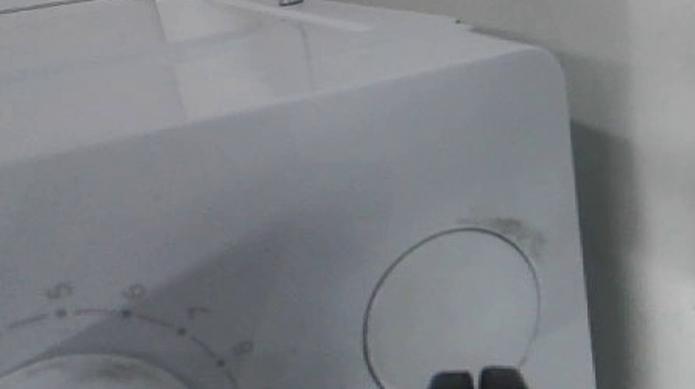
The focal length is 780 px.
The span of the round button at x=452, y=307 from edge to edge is three centimetres.
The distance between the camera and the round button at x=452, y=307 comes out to fourteen centimetres.
